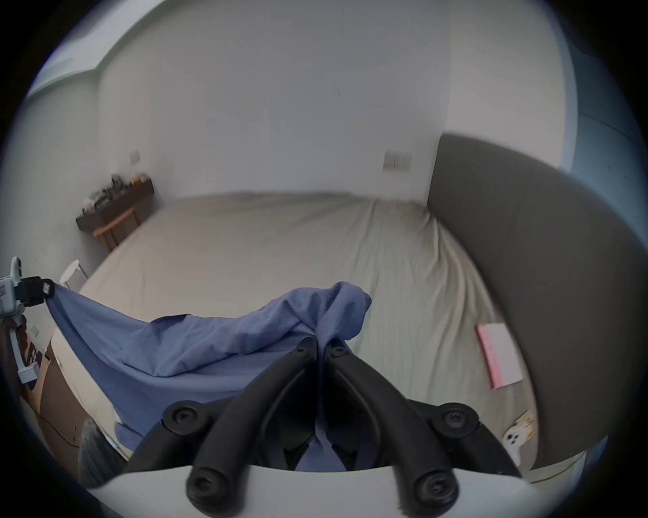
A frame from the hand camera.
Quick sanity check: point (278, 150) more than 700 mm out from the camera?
Yes
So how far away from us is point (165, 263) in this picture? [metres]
Approximately 0.641 m
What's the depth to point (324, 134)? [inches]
Approximately 38.2 in
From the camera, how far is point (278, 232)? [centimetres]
Approximately 81.1 cm
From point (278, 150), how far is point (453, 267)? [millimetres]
Approximately 1134 mm
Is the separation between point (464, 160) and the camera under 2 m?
Yes
